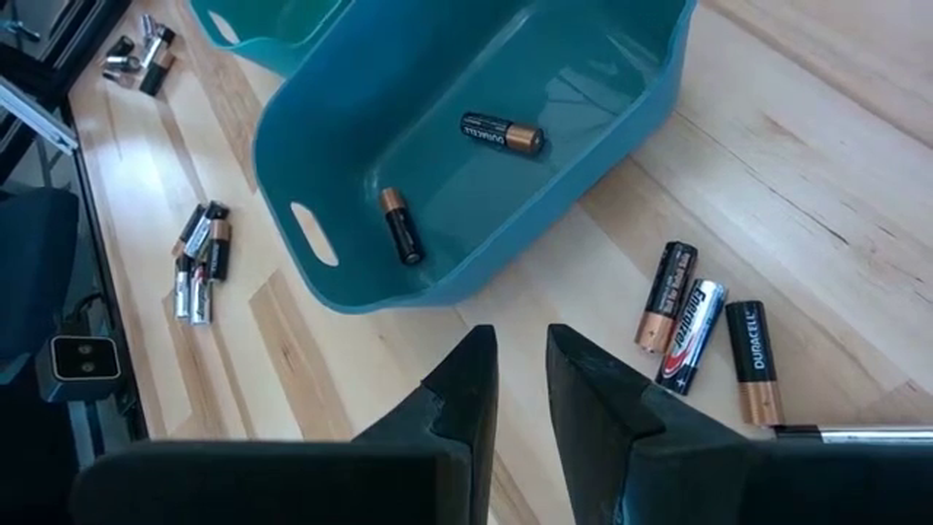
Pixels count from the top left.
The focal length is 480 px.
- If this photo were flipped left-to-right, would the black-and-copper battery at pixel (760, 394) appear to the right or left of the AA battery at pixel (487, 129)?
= left
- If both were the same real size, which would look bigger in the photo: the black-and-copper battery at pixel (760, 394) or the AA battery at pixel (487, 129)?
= the black-and-copper battery
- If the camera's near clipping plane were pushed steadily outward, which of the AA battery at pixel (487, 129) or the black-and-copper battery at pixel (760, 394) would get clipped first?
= the black-and-copper battery
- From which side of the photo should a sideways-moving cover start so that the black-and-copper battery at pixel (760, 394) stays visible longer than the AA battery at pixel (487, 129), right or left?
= left
